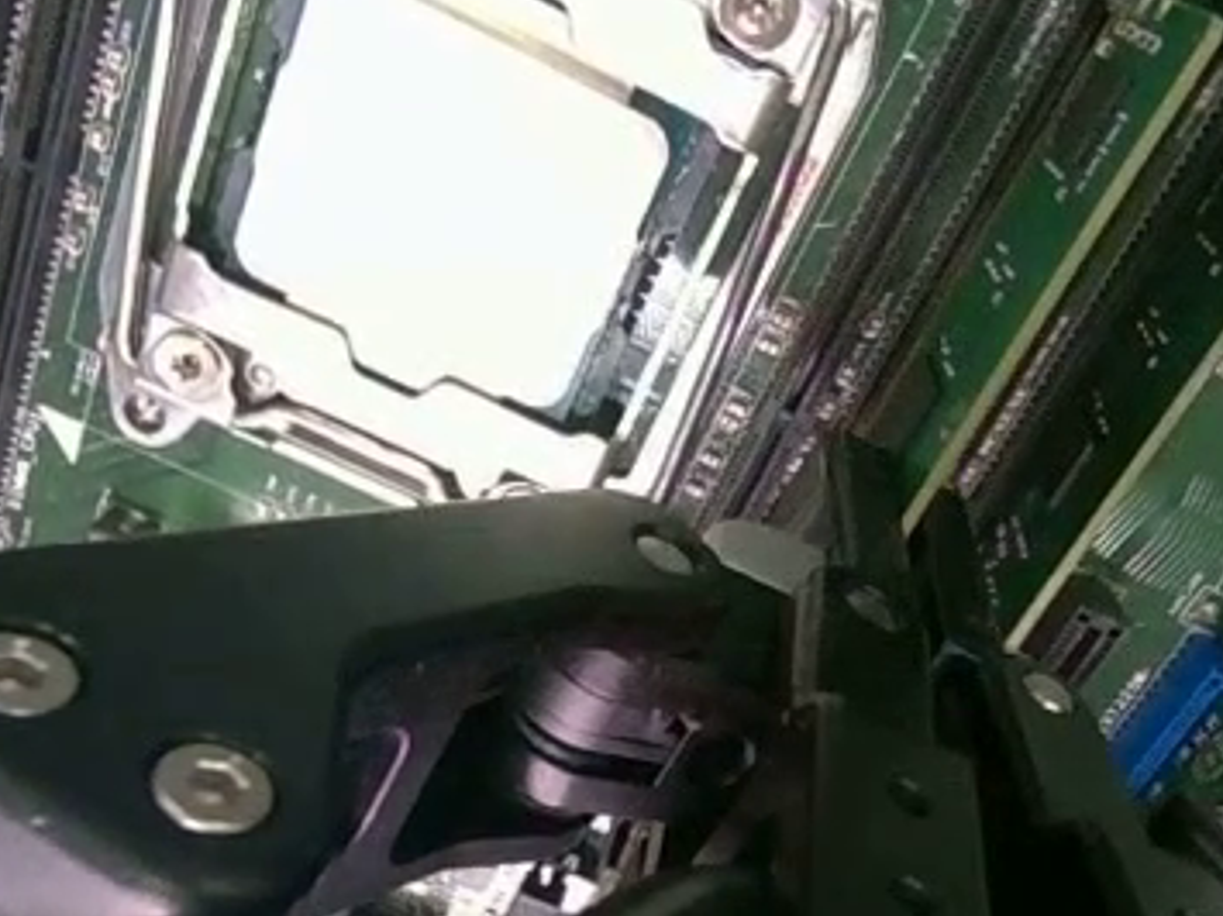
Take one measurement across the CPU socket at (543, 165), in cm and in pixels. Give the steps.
Physical size ~ 7.4 cm
Opposite edges: (174, 85), (800, 221)
Apparent size = sqrt((800 - 174)**2 + (221 - 85)**2) = 641 px
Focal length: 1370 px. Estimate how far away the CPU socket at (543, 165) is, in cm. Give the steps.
Depth = focal length * physical size / apparent size = 1370 * 7.4 / 641 = 15.8 cm
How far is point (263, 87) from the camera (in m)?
0.153
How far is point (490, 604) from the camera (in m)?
0.097
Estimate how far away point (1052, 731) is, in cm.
12.1
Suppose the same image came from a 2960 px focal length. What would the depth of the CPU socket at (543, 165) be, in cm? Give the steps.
Depth = focal length * physical size / apparent size = 2960 * 7.4 / 641 = 34.2 cm
